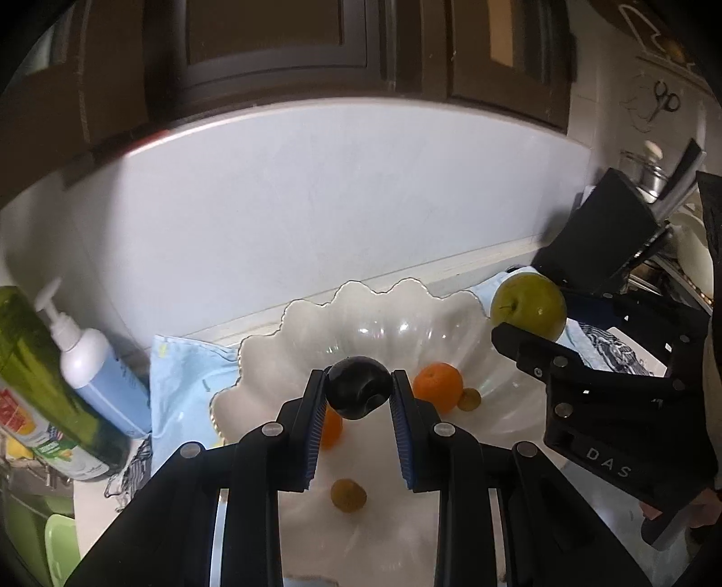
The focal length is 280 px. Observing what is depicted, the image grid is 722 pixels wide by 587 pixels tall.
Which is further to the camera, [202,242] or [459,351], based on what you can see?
[459,351]

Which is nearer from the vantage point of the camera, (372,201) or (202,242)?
(202,242)

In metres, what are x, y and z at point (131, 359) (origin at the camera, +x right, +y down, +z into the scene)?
(-0.249, 0.058, 0.226)

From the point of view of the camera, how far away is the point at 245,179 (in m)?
0.188

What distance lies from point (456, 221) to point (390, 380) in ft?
0.857

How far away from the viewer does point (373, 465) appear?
20.4 cm

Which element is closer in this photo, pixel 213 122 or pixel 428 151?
pixel 213 122

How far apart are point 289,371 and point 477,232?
0.289 meters

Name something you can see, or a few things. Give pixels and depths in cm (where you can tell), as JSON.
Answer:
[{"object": "apple", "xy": [529, 306], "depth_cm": 12.9}, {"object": "white pump bottle", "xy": [97, 375]}, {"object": "white scalloped bowl", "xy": [271, 361], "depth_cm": 24.0}, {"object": "green dish soap bottle", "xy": [41, 384]}, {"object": "black knife block", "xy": [600, 244]}, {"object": "dark round plum", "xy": [359, 394], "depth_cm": 10.6}]

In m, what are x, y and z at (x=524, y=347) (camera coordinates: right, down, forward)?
(0.080, 0.020, 0.116)

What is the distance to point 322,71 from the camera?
25.8cm

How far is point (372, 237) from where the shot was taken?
0.909 feet

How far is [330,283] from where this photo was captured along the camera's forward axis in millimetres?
291

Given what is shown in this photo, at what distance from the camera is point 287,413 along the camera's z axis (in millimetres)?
90

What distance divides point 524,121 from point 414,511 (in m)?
0.505

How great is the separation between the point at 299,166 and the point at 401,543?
0.297 meters

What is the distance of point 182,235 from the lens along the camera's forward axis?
190 mm

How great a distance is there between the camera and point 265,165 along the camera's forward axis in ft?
0.619
